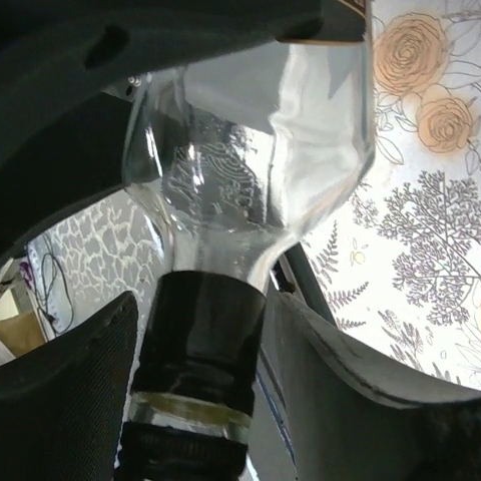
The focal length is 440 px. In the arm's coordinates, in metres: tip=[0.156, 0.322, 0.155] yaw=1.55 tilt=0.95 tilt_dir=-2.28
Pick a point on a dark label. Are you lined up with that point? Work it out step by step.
Dark label: pixel (344, 29)
Spot straight below the gripper: (403, 218)
Gap right in the image ≈ 0.030 m, ignoring height (the point only appears left of the landing spot because of the viewpoint)
Gap up in the image ≈ 0.083 m
Image right, in the arm's axes = (cos(yaw), sin(yaw)) = (cos(1.55), sin(1.55)) = (0.021, 1.000)
Image up, in the arm's axes = (-sin(yaw), cos(yaw)) = (-1.000, 0.021)
Move = gap right * image right + gap up * image up = 0.030 * (0.021, 1.000) + 0.083 * (-1.000, 0.021) = (-0.082, 0.032) m
Target = tip + move = (0.156, 0.322) + (-0.082, 0.032) = (0.074, 0.354) m
Distance to move = sqrt((-0.082)^2 + 0.032^2) = 0.088 m
Lined up (within 0.02 m)? 0.088 >= 0.02, so no
